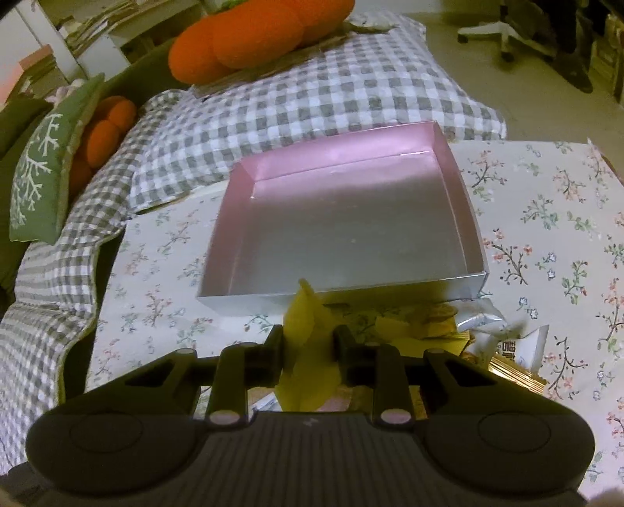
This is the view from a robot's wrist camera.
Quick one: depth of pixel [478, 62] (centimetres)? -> About 96 cm.
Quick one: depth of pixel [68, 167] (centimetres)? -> About 42 cm.
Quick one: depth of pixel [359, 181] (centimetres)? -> About 32 cm.
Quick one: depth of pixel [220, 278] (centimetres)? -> About 29 cm.
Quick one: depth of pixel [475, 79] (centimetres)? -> About 89 cm.
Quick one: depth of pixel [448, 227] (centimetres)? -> About 26 cm.
